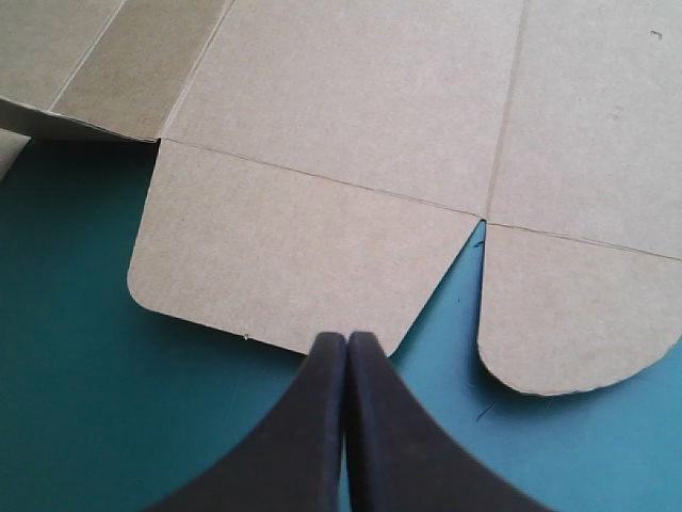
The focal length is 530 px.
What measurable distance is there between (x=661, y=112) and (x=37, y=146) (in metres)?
0.35

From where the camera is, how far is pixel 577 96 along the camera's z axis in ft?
0.94

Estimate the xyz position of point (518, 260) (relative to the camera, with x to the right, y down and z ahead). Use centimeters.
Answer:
(8.3, 1.4, 24.6)

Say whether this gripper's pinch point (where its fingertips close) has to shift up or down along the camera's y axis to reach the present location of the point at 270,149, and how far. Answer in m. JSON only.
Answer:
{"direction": "up", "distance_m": 0.077}

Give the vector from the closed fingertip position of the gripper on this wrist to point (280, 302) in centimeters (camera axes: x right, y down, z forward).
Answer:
(-2.9, 0.1, 12.5)

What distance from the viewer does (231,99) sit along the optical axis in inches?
12.26

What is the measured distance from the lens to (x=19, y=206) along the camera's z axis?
0.30 m

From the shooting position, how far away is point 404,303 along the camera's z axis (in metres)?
0.24

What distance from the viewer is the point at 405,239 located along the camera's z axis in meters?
0.26

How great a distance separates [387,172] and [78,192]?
176mm

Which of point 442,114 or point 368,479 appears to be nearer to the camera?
point 368,479

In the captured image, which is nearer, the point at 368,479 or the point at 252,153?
the point at 368,479

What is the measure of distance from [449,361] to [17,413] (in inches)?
7.85

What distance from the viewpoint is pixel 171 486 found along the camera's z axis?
0.730 feet

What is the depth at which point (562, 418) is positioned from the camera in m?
0.22

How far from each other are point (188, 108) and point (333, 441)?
10.63 inches

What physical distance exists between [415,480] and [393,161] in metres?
0.23

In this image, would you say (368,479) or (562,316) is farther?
(562,316)

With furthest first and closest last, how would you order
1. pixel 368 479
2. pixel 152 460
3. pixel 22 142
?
pixel 22 142 → pixel 152 460 → pixel 368 479

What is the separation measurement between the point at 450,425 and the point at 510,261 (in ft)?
0.26

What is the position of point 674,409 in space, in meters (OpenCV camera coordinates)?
(0.135, 0.072, 0.215)

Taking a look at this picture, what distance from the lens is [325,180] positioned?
27.8 centimetres

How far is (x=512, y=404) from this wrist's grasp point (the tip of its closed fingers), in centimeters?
12.9

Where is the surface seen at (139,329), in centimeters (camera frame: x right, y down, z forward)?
(-9.8, 4.8, 25.9)

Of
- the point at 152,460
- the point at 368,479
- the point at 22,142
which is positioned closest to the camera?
the point at 368,479

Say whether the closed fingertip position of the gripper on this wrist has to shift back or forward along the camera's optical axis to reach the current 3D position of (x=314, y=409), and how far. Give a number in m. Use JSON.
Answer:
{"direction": "back", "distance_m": 0.037}

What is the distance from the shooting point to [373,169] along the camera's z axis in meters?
0.28
